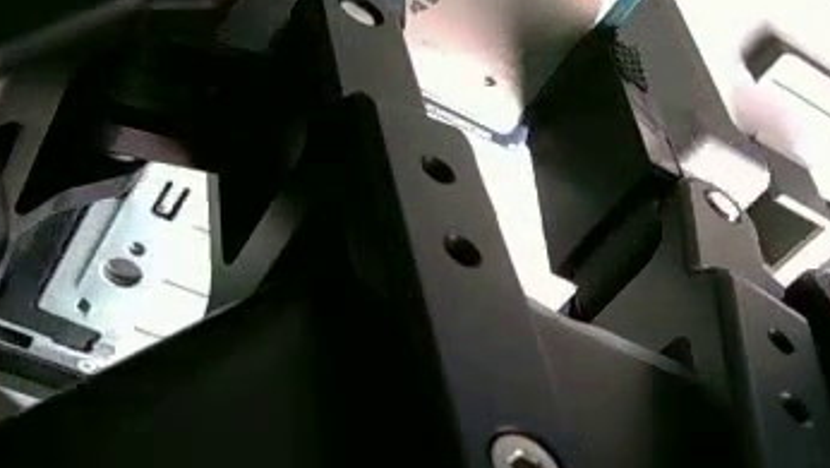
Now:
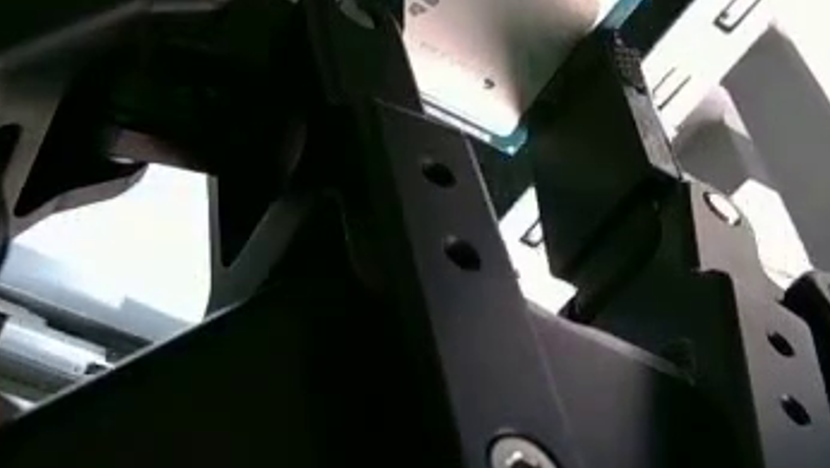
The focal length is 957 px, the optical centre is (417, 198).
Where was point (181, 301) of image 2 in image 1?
out of view
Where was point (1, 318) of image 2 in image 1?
out of view
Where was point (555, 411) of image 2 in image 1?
on the gripper
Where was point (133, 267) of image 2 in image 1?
out of view
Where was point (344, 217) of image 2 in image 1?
on the gripper
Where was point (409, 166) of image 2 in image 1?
on the gripper
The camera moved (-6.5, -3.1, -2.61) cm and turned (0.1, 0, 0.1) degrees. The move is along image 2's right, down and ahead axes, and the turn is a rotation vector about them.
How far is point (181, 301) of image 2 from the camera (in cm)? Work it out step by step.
Same point in image 1: out of view, so can't triangulate
Depth by eye: about 25.4 cm
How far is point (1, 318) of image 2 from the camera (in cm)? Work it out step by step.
Same point in image 1: out of view, so can't triangulate
Depth by eye: about 24.4 cm
